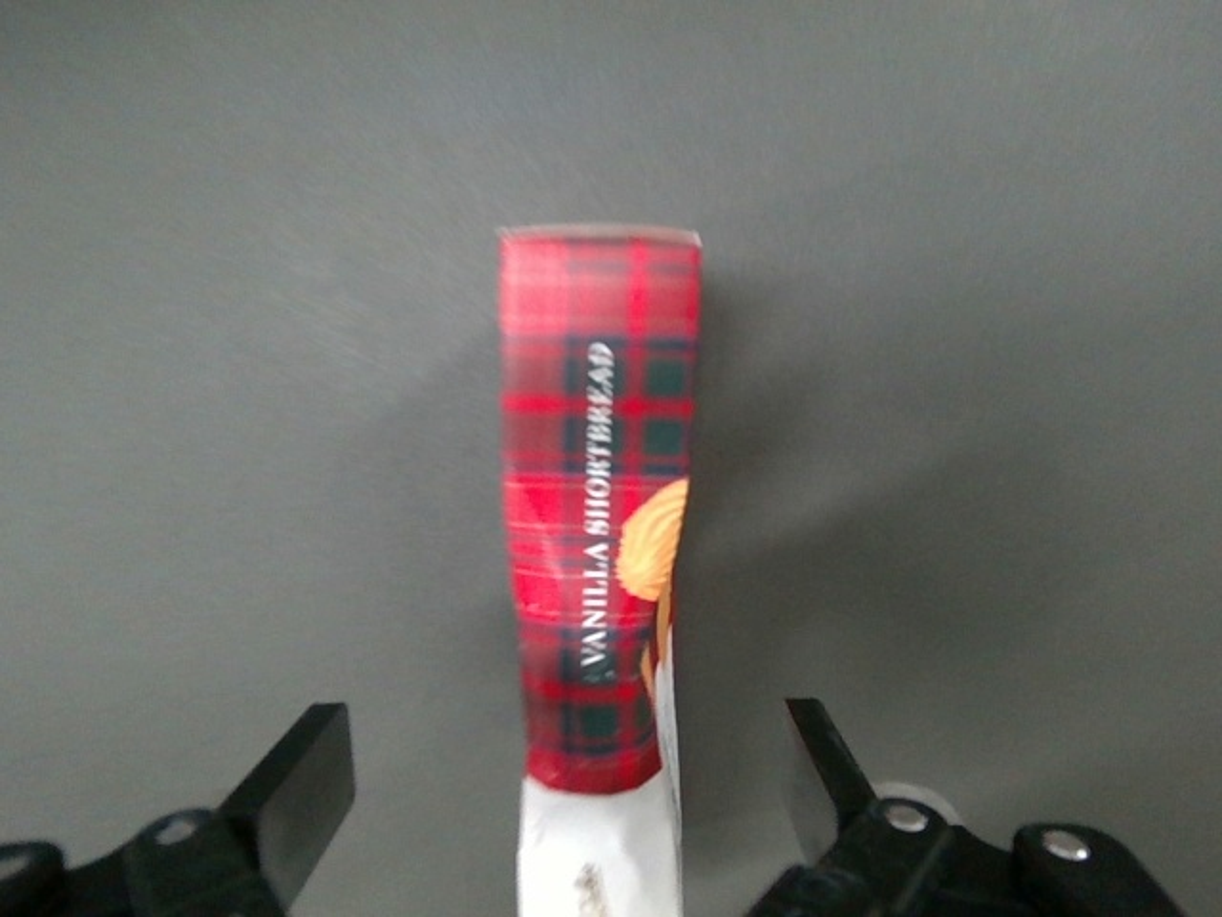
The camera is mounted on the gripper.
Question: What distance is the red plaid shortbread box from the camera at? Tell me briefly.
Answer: Around 15 cm.

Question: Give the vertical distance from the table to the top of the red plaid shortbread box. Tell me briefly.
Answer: Its top is 10 cm up.

